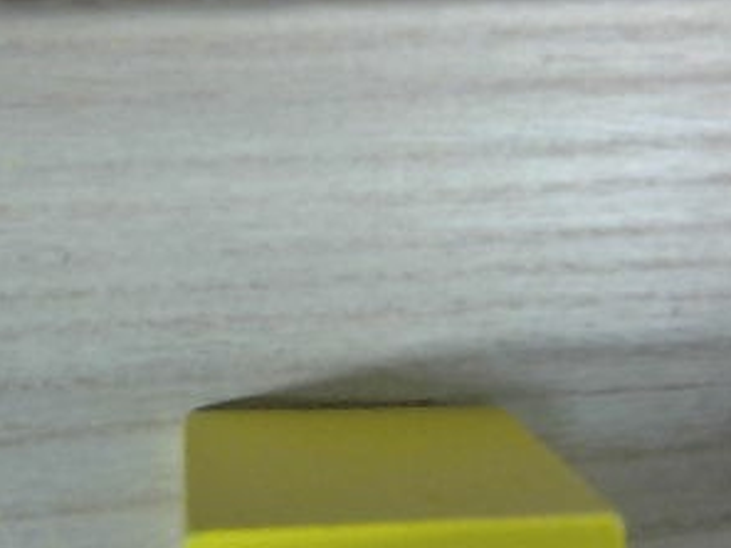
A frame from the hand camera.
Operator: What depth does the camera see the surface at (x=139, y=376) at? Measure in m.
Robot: approximately 0.175 m
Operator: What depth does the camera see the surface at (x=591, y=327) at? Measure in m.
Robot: approximately 0.185 m
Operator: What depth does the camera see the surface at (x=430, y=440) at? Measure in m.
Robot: approximately 0.165 m
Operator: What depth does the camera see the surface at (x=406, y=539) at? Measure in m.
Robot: approximately 0.133 m
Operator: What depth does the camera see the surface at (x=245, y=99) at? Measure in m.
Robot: approximately 0.171 m
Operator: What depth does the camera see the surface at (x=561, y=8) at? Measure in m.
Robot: approximately 0.176 m
